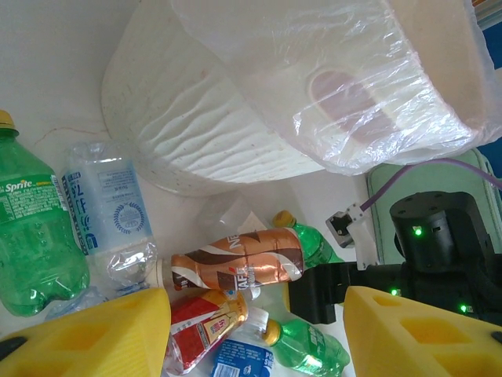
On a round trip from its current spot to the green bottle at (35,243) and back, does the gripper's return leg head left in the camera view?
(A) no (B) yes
A

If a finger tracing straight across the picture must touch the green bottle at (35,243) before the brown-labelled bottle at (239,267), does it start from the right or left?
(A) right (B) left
B

